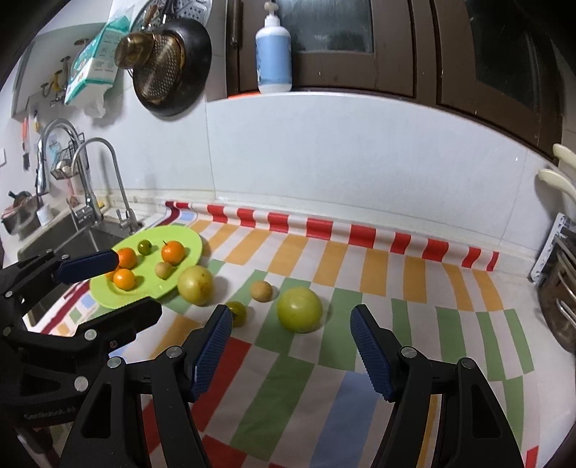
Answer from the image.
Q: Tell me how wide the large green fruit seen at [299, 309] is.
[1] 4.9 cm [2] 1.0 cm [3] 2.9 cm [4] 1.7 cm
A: 1
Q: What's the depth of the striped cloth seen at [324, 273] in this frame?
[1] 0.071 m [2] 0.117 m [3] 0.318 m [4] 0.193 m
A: 3
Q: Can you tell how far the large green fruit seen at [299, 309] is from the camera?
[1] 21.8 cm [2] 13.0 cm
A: 1
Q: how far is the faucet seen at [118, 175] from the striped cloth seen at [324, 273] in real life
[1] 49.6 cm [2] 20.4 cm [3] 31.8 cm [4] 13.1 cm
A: 1
